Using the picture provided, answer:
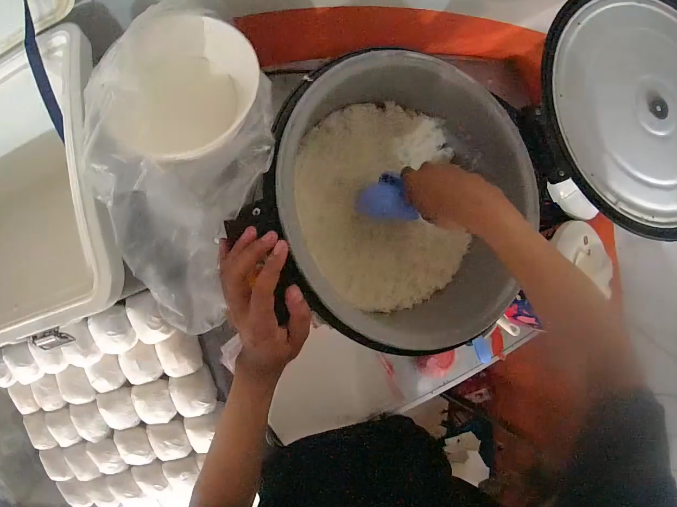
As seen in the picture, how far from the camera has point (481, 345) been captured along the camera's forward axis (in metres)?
0.644

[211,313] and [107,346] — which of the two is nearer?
[211,313]

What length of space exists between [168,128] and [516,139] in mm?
421

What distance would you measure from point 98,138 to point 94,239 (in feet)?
0.291

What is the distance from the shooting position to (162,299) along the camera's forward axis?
0.295m

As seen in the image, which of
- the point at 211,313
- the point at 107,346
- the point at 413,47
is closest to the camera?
the point at 211,313

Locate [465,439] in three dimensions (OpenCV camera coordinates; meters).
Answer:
(0.492, 0.695, 1.057)

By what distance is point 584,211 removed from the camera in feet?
2.073

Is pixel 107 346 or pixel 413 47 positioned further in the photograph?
pixel 413 47

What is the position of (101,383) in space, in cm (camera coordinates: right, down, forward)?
(-40.7, 22.4, 43.9)

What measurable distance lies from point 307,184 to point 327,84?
0.171 m

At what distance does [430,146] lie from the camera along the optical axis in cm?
52.1

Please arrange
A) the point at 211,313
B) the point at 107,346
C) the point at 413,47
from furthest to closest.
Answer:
the point at 413,47, the point at 107,346, the point at 211,313

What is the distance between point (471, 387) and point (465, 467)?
522mm

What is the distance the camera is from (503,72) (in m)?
0.844

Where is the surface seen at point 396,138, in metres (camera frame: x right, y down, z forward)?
(0.094, -0.184, 0.509)

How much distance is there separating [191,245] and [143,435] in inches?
17.33

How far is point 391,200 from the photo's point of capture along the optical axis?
458 mm

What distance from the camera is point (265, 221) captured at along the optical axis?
0.314 m

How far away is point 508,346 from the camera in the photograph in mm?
785

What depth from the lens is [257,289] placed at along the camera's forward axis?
0.945ft

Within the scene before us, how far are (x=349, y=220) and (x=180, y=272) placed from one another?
0.920ft
